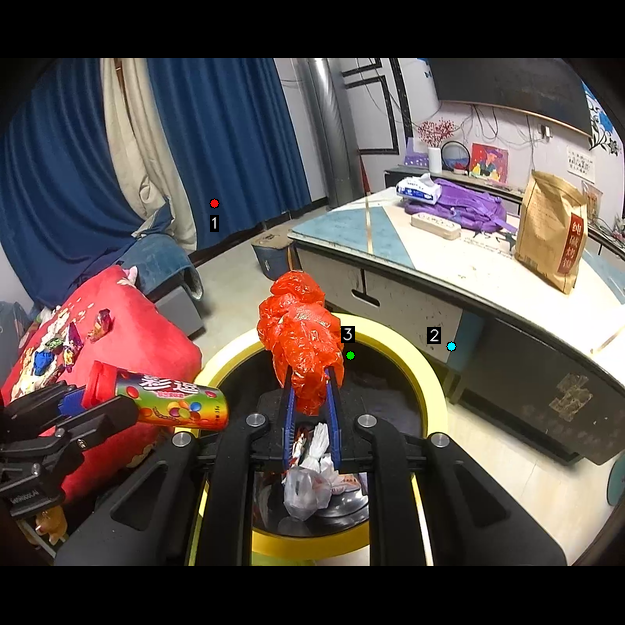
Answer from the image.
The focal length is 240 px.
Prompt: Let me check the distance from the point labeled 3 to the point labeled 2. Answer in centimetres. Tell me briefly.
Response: Best guess: 37.1 centimetres.

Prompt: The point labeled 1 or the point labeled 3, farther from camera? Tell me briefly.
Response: The point labeled 1.

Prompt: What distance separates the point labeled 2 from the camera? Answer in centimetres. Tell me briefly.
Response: Looks like 51.5 centimetres.

